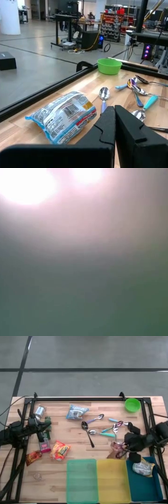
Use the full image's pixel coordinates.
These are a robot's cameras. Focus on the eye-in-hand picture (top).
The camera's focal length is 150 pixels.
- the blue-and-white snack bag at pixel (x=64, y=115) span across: 11.4 cm
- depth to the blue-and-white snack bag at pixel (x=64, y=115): 30.2 cm
